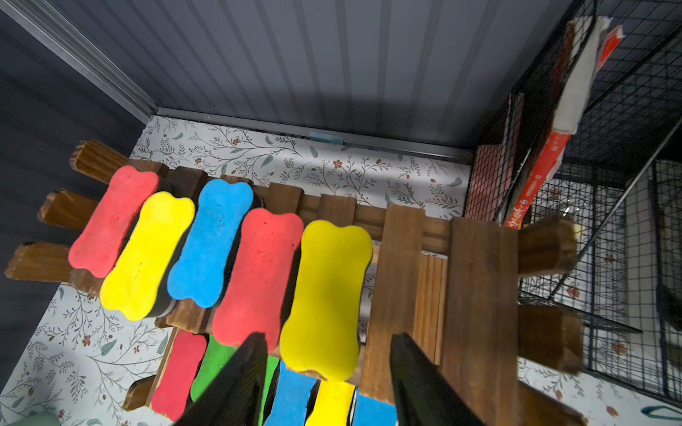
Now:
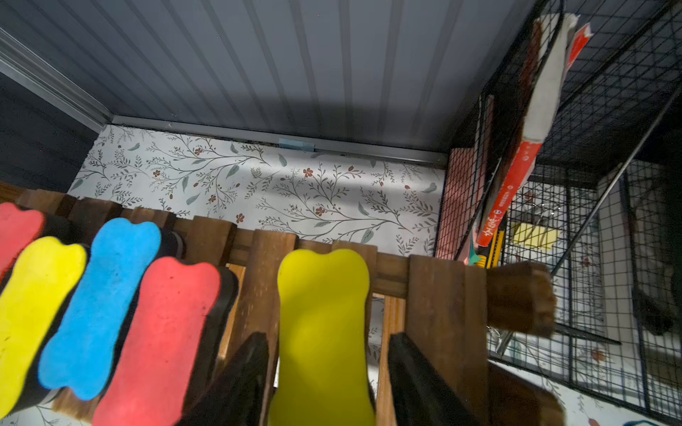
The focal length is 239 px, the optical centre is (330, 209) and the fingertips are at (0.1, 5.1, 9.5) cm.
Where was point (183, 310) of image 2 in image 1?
[276, 246]
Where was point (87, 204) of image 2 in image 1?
[182, 171]
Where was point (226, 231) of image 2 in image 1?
[298, 196]
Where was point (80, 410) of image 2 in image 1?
[189, 321]
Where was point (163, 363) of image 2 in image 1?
[264, 283]
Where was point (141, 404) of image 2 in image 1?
[249, 311]
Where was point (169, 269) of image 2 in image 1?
[262, 216]
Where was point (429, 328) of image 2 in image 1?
[469, 273]
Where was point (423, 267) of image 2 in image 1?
[464, 226]
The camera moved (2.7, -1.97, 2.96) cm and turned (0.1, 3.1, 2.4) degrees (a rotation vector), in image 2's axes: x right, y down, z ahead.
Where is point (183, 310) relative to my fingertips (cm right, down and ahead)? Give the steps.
Same point in image 1: (276, 246)
Lens distortion: small
Corrected for the turn = (276, 246) rotated by (-0.1, -3.1, -2.4) degrees = (264, 249)
Parallax in x = 264 - 183 = 81 px
Pixels from centre = 264 - 330 = -66 px
Depth = (focal length * move right - pixels from centre * move ahead) / parallax = (239 * 2.7 - (-66) * 2.96) / 81 = (645.3 - (-195.36)) / 81 = 840.66 / 81 = 10.4 cm
Right of the camera: about -6.4 cm
Down from the camera: about 4.1 cm
Offset = (right, down, depth) - fingertips = (-6.4, 4.1, 10.4) - (0.1, 5.1, 9.5) = (-6.5, -1.0, 0.9) cm
If I closed now, would that point be between the fingertips? no
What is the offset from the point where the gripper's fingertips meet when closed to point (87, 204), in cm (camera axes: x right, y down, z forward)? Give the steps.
Same point in image 1: (182, 171)
Lens distortion: small
Corrected for the turn = (182, 171) rotated by (-0.1, -3.1, -2.4) degrees = (162, 177)
Parallax in x = 162 - 87 = 75 px
Pixels from centre = 162 - 330 = -168 px
Depth = (focal length * move right - pixels from centre * move ahead) / parallax = (239 * 2.7 - (-168) * 2.96) / 75 = (645.3 - (-497.28)) / 75 = 1142.58 / 75 = 15.2 cm
Right of the camera = (x - centre x) * depth / focal length = (87 - 330) * 15.2 / 239 = -15.5 cm
Down from the camera = (y - centre y) * depth / focal length = (204 - 209) * 15.2 / 239 = -0.3 cm
Offset = (right, down, depth) - fingertips = (-15.5, -0.3, 15.2) - (0.1, 5.1, 9.5) = (-15.6, -5.4, 5.7) cm
If I closed now, would that point be between the fingertips? no
